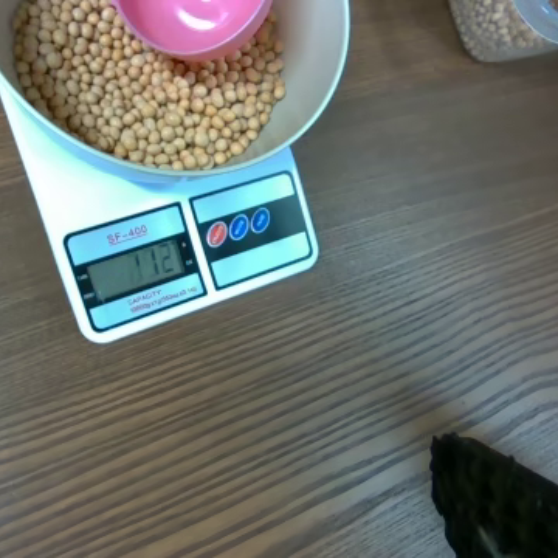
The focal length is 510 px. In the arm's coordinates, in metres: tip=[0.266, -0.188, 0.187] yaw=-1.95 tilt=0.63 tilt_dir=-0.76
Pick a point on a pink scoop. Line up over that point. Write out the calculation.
Pink scoop: pixel (196, 30)
Spot straight below the gripper: (118, 380)
Gap right in the picture ≈ 0.027 m
Gap up in the picture ≈ 0.176 m
Picture right, in the arm's axes = (cos(yaw), sin(yaw)) = (cos(-1.95), sin(-1.95)) = (-0.370, -0.929)
Picture up, in the arm's axes = (-sin(yaw), cos(yaw)) = (0.929, -0.370)
Move = gap right · picture right + gap up · picture up = 0.027 · (-0.370, -0.929) + 0.176 · (0.929, -0.370) = (0.154, -0.090) m
Target = tip + move = (0.266, -0.188) + (0.154, -0.090) = (0.420, -0.278) m
Distance to move = √(0.154² + (-0.090)²) = 0.178 m
Lined up before moving (within 0.02 m)? 0.178 ≥ 0.02, so no
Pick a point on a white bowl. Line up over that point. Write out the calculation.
White bowl: pixel (312, 22)
Spot straight below the gripper: (118, 380)
Gap right in the picture ≈ 0.081 m
Gap up in the picture ≈ 0.180 m
Picture right, in the arm's axes = (cos(yaw), sin(yaw)) = (cos(-1.95), sin(-1.95)) = (-0.370, -0.929)
Picture up, in the arm's axes = (-sin(yaw), cos(yaw)) = (0.929, -0.370)
Move = gap right · picture right + gap up · picture up = 0.081 · (-0.370, -0.929) + 0.180 · (0.929, -0.370) = (0.137, -0.142) m
Target = tip + move = (0.266, -0.188) + (0.137, -0.142) = (0.403, -0.330) m
Distance to move = √(0.137² + (-0.142)²) = 0.197 m
Lined up before moving (within 0.02 m)? 0.197 ≥ 0.02, so no
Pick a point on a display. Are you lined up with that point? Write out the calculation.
Display: pixel (146, 265)
Spot straight below the gripper: (118, 380)
Gap right in the picture ≈ 0.012 m
Gap up in the picture ≈ 0.064 m
Picture right, in the arm's axes = (cos(yaw), sin(yaw)) = (cos(-1.95), sin(-1.95)) = (-0.370, -0.929)
Picture up, in the arm's axes = (-sin(yaw), cos(yaw)) = (0.929, -0.370)
Move = gap right · picture right + gap up · picture up = 0.012 · (-0.370, -0.929) + 0.064 · (0.929, -0.370) = (0.055, -0.035) m
Target = tip + move = (0.266, -0.188) + (0.055, -0.035) = (0.321, -0.223) m
Distance to move = √(0.055² + (-0.035)²) = 0.065 m
Lined up (within 0.02 m)? 0.065 ≥ 0.02, so no
